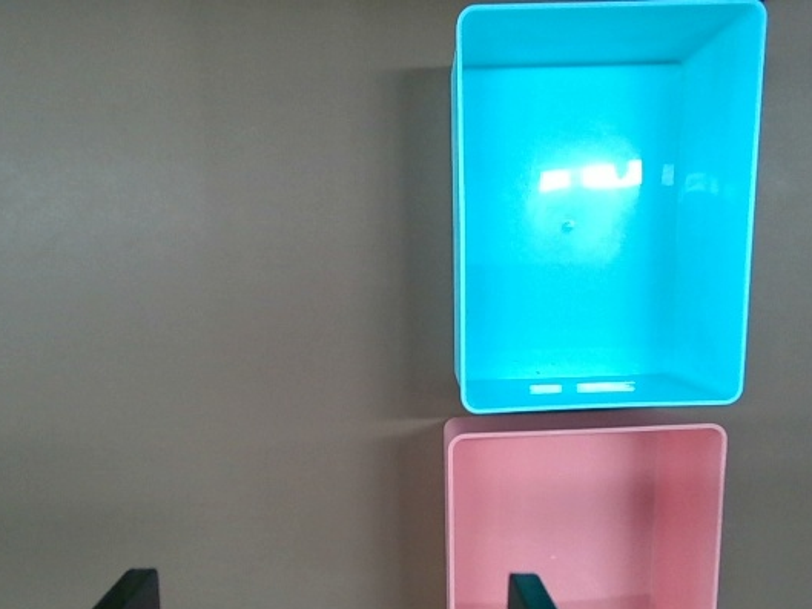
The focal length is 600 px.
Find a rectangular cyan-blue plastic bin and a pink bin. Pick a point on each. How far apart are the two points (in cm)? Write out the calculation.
Rectangular cyan-blue plastic bin: pixel (608, 115), depth ≈ 55.9 cm
Pink bin: pixel (600, 510), depth ≈ 61.4 cm
Gap in the image plane ≈ 38.7 cm
Depth gap = 61.4 − 55.9 = 5.5 cm
Distance = √(gap in the image plane² + depth gap²) = √(38.7² + 5.5²) = 39.1 cm
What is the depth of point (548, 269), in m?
0.58
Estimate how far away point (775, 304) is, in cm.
58.3
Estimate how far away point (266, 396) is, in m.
0.59
